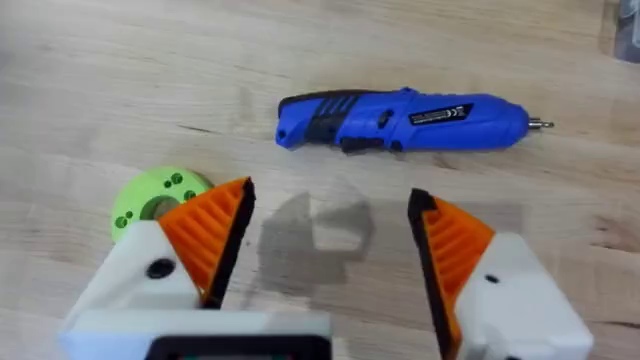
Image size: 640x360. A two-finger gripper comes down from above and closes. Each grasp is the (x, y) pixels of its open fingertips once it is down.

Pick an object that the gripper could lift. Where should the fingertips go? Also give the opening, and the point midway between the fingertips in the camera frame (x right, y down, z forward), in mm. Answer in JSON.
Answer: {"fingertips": [[392, 83], [396, 166]], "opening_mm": 74, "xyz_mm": [60, -43, 313]}

